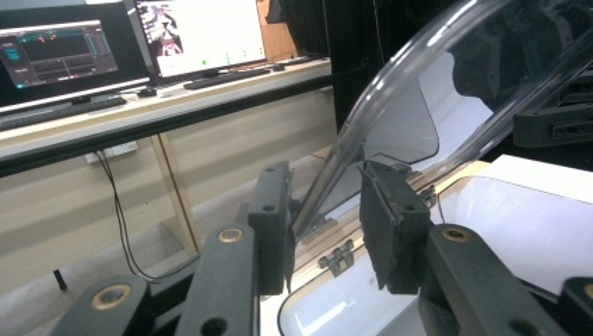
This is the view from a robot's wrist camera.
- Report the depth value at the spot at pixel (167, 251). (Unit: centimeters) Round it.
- The distance from the camera to the spot at pixel (167, 251) is 152 centimeters.
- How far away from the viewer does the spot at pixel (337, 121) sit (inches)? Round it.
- In camera coordinates, the spot at pixel (337, 121) has a depth of 53 inches.
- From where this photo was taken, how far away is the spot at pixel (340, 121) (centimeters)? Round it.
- The distance from the camera to the spot at pixel (340, 121) is 135 centimeters.
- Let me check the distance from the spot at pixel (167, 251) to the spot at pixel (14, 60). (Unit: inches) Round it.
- Straight-line distance, the spot at pixel (167, 251) to the spot at pixel (14, 60): 40 inches.
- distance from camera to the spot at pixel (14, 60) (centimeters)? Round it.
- The spot at pixel (14, 60) has a depth from the camera of 116 centimeters.
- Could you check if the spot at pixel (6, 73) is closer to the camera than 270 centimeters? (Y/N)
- Y
